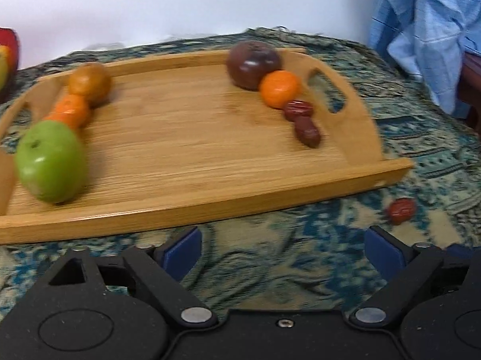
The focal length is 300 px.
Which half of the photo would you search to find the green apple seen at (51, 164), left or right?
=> left
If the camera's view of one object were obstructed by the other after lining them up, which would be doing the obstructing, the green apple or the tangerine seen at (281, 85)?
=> the green apple
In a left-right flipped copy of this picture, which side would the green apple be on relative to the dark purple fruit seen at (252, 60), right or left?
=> right
